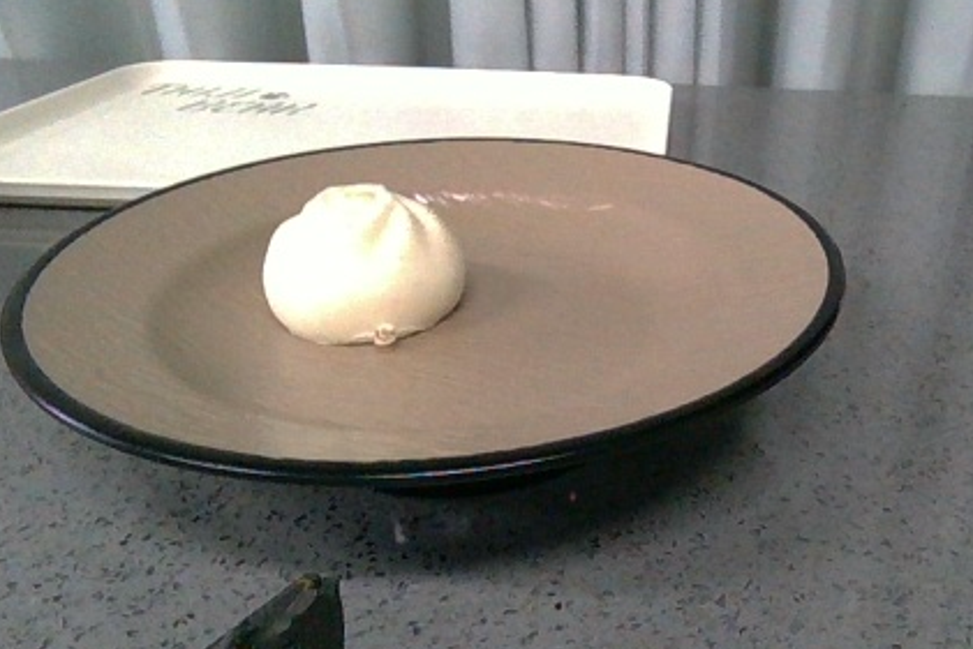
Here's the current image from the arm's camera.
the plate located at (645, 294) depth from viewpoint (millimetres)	292
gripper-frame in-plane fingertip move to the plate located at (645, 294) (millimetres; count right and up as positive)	[-1, -48]
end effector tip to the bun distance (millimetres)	177
